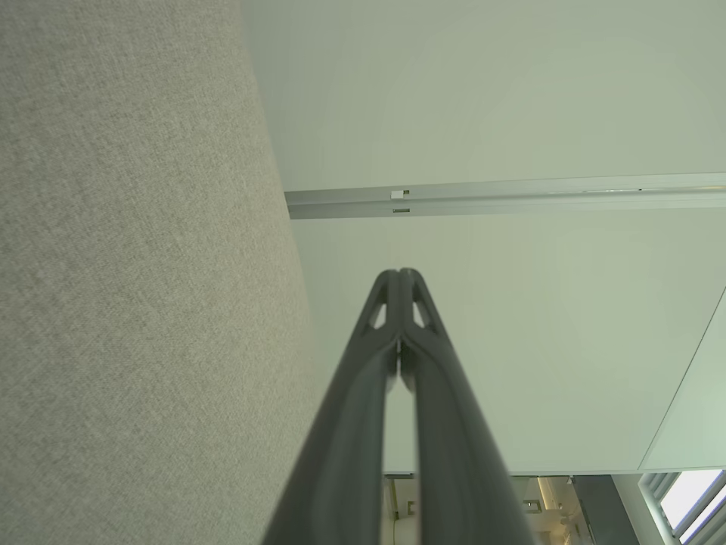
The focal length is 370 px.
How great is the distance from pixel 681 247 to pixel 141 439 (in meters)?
0.917

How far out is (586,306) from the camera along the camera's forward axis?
0.795 meters

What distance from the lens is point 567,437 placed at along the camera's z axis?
1.006 m

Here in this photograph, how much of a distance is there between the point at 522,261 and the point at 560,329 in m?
0.216

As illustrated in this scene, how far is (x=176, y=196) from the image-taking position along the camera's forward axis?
0.741 ft

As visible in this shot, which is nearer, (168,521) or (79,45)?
(79,45)

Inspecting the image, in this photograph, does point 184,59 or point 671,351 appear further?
point 671,351

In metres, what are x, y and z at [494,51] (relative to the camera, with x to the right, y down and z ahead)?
(0.215, -0.361, 0.561)

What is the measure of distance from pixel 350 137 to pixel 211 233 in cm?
47.9

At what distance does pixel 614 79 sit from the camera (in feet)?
1.816

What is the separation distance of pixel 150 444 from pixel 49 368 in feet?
0.249

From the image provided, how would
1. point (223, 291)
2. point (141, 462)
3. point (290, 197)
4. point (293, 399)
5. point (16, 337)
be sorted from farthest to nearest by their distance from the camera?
point (290, 197), point (293, 399), point (223, 291), point (141, 462), point (16, 337)

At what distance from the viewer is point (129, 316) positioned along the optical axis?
0.631 feet

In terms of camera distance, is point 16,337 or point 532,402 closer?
point 16,337

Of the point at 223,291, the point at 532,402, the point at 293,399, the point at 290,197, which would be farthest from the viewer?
the point at 532,402

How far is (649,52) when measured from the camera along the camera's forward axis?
0.524 meters

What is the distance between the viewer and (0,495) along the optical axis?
5.35 inches

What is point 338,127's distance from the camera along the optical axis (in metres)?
0.667

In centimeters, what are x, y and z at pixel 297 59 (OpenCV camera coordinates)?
(-10.9, -36.4, 61.3)

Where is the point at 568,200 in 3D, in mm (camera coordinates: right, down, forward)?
(400, -140, 675)

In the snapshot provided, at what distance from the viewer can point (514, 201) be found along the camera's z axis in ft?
2.272

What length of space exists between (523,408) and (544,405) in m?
0.056

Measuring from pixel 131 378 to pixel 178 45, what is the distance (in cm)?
19.9
